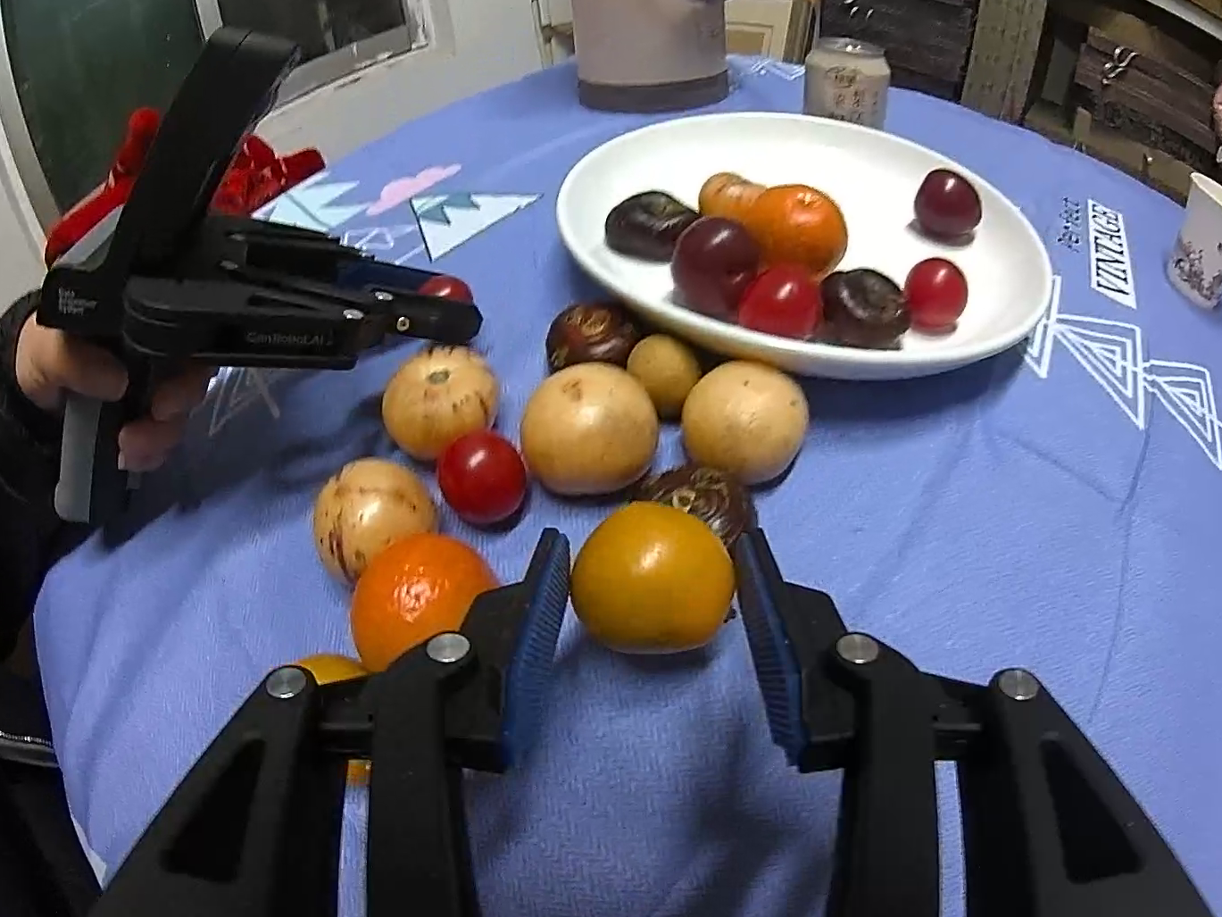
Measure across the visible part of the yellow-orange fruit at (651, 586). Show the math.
Physical size ≈ 3.4 cm
Edge pixels: (633, 653), (674, 508)
Apparent size = √((674 − 633)² + (653 − 508)²) = 151 px
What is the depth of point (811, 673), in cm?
7.2
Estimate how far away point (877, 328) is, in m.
0.198
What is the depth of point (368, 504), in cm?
14.7
